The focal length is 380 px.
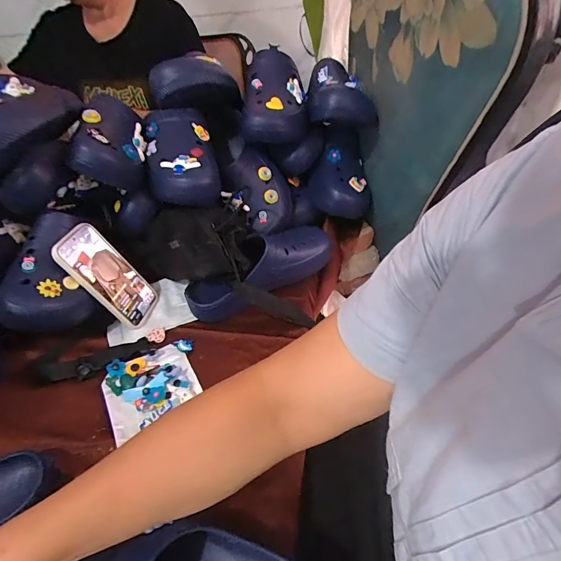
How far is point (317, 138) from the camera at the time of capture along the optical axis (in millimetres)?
675

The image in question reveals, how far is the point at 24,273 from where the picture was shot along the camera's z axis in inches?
19.98

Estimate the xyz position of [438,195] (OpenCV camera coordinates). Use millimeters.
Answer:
(245, -131, 592)

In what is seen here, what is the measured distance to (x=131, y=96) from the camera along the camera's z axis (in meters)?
0.946

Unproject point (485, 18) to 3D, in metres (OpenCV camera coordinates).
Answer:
(0.229, -0.293, 0.426)

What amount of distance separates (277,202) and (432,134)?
10.83 inches

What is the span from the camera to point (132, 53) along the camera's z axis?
3.308 ft

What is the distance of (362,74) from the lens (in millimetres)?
681

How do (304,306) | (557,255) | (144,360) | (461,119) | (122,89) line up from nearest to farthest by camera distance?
(557,255), (461,119), (144,360), (304,306), (122,89)

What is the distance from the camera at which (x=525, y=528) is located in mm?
181

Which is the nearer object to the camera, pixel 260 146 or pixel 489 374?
pixel 489 374

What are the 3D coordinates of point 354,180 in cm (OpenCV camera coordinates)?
(13.5, -18.3, 69.9)

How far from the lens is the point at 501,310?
0.641ft

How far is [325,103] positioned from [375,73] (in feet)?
0.386

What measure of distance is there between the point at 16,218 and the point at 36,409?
28.3cm

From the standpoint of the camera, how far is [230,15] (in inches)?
57.72

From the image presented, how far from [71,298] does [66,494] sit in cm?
31.3

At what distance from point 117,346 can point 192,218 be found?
0.224 meters

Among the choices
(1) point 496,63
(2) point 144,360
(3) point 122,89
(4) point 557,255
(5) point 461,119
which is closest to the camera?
(4) point 557,255

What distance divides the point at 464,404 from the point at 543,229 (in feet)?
0.316

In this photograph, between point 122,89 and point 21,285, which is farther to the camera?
point 122,89

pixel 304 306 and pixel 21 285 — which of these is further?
pixel 304 306

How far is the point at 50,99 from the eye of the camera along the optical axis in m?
0.523
